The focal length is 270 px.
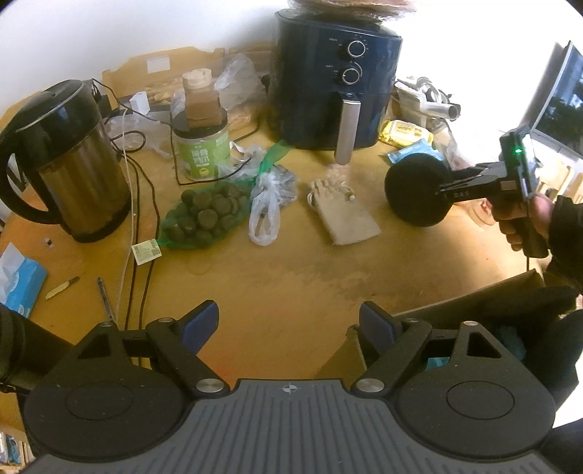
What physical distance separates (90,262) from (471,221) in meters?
0.719

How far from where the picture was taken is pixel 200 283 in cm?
35.8

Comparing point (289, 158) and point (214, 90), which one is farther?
point (289, 158)

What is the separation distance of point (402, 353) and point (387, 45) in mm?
482

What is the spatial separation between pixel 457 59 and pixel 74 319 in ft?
4.029

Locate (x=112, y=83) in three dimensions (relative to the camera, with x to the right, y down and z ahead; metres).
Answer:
(-0.526, -0.471, 0.573)

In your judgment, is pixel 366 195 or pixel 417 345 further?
pixel 366 195

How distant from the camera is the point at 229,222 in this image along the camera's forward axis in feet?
1.284

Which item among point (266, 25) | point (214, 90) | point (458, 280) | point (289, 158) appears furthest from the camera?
point (266, 25)

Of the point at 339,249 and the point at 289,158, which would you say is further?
the point at 289,158

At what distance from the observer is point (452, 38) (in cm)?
58.1

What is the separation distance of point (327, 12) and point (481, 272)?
1.710 feet

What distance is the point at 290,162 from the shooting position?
20.14 inches

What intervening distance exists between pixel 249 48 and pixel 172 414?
801mm

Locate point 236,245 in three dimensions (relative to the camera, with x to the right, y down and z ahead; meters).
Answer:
(-0.078, 0.005, 0.397)

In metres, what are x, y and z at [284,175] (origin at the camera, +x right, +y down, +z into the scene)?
(-0.009, -0.117, 0.470)

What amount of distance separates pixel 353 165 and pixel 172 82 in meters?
0.524

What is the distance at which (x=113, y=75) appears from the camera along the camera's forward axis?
1.834ft

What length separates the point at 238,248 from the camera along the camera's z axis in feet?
1.294

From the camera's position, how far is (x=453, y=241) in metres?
0.436

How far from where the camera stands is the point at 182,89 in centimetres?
49.2

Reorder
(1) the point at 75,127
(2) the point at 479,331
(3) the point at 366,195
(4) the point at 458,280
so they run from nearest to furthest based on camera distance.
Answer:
(2) the point at 479,331
(1) the point at 75,127
(4) the point at 458,280
(3) the point at 366,195

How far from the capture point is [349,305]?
356 millimetres
